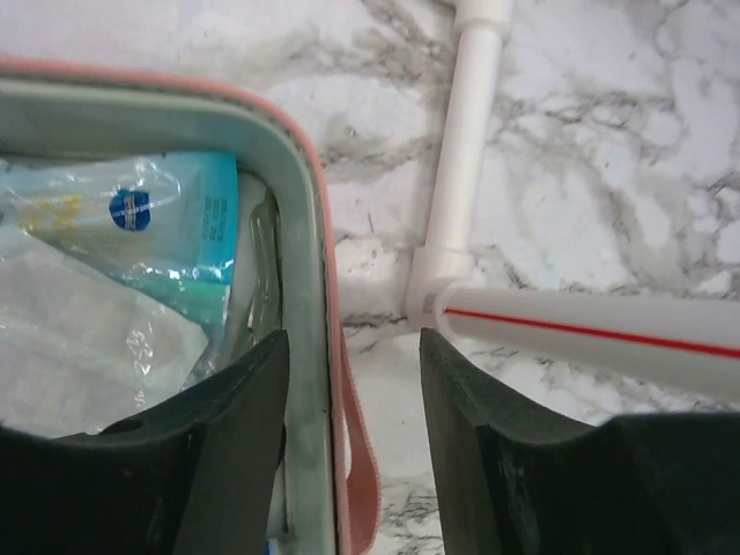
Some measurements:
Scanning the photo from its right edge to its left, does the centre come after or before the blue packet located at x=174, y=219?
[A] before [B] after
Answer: [A] before
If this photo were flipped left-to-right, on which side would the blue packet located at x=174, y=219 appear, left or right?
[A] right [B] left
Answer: [A] right
